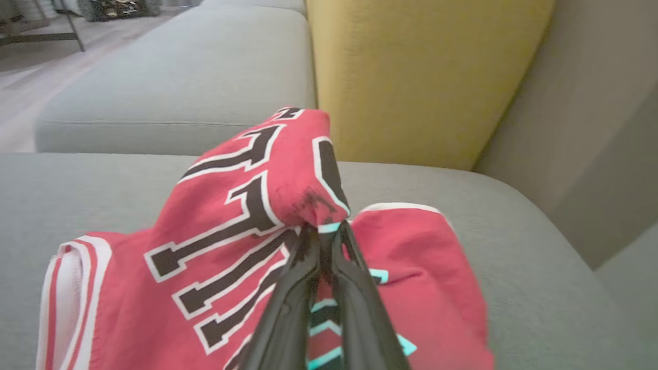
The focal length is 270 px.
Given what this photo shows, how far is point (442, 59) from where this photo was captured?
40.2 centimetres

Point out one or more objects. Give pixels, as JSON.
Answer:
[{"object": "garment", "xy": [279, 173]}]

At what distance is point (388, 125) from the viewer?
47.1cm

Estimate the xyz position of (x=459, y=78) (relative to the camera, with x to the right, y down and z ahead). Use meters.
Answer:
(0.197, -0.160, 0.421)

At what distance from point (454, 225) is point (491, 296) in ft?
0.288

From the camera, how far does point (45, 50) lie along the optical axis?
1745mm

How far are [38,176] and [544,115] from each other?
2.296ft

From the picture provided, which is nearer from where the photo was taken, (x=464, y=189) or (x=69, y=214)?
(x=69, y=214)

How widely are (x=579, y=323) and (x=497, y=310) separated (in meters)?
0.080

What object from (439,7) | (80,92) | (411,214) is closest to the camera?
(411,214)

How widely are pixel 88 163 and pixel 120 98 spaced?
0.839 ft

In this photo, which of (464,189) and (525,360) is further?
(464,189)

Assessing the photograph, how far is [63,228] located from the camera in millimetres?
239

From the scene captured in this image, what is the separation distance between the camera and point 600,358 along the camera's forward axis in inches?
8.15

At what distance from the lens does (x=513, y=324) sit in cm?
22.1

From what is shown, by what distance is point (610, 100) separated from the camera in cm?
33.5

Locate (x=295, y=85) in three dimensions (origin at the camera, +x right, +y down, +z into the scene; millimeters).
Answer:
(-79, -235, 652)

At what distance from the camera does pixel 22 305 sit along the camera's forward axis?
181 mm
